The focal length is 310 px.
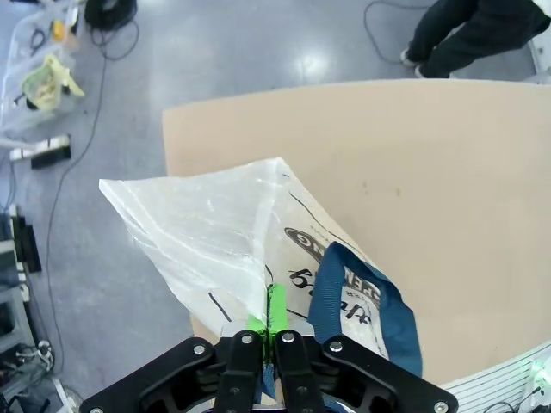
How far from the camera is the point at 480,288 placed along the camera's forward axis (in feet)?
1.597

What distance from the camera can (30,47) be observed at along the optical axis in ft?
4.733

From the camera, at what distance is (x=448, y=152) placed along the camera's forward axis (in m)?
0.481

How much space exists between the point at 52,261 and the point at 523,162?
2.123 metres

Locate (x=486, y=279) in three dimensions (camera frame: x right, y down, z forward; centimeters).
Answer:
(41.6, 12.6, 48.6)

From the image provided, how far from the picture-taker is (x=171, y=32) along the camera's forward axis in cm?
144.2

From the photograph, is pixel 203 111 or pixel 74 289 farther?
pixel 74 289

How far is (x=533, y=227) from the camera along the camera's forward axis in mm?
473

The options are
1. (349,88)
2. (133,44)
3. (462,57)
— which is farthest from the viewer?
(133,44)

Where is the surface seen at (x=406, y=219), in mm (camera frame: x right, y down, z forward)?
(231, 11, 489)

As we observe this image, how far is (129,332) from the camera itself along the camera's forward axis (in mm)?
1532

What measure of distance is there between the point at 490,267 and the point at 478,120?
0.915ft

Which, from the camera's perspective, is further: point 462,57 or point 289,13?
point 289,13

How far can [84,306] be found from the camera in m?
1.537

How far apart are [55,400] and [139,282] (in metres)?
1.259

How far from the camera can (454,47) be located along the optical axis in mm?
870

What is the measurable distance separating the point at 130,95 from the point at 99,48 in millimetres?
442
